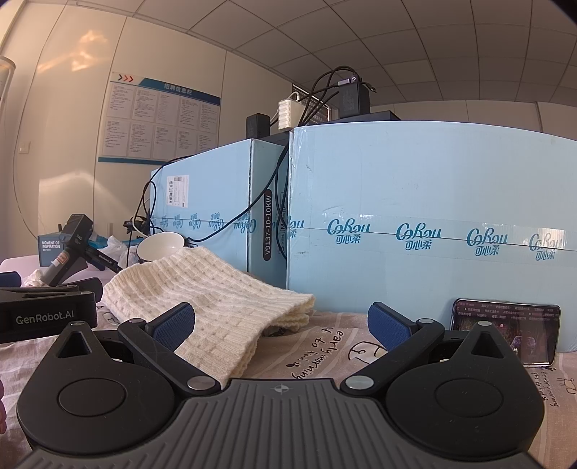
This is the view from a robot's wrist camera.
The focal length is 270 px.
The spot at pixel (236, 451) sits 4 cm from the camera.
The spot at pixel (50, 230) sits 139 cm from the camera.
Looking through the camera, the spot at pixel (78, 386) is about 4 cm away.
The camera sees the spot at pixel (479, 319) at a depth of 23 cm.
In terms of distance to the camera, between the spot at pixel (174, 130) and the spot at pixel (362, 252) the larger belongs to the spot at pixel (174, 130).
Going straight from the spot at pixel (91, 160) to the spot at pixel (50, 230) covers 60 cm.
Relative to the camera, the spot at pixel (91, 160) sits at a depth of 159 cm.
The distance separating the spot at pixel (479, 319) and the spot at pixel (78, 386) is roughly 34 cm.
